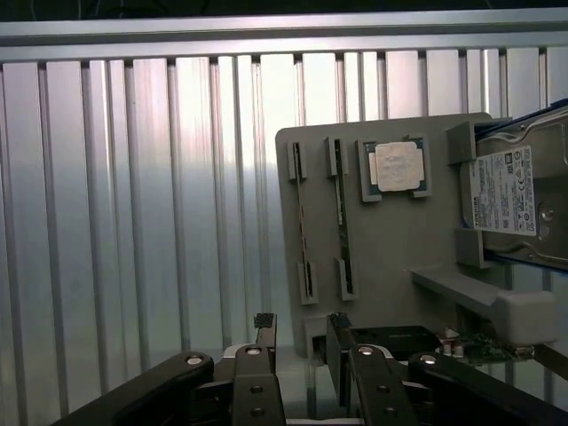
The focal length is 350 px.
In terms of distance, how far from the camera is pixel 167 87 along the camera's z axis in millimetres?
328

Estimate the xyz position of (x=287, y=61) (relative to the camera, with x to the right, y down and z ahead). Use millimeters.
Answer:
(4, -148, 331)

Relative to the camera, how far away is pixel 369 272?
327 millimetres

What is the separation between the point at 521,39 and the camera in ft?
1.105

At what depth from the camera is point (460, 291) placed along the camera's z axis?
0.815 feet

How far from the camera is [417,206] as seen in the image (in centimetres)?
32.7

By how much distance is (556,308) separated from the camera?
0.194 meters

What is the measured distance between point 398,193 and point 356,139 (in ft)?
0.209

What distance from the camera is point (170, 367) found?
9.6 centimetres

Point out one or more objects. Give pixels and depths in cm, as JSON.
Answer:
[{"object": "hard drive", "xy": [519, 190], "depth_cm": 24.5}]

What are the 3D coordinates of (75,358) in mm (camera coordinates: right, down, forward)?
(-197, 134, 328)

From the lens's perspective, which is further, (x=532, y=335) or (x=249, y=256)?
(x=249, y=256)

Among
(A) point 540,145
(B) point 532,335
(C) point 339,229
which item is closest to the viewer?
(B) point 532,335

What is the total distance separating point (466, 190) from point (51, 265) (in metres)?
0.390

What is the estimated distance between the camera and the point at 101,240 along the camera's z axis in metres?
0.328

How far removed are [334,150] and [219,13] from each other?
0.642ft

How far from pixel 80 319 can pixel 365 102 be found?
0.341 m

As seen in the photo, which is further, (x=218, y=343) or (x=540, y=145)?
(x=218, y=343)
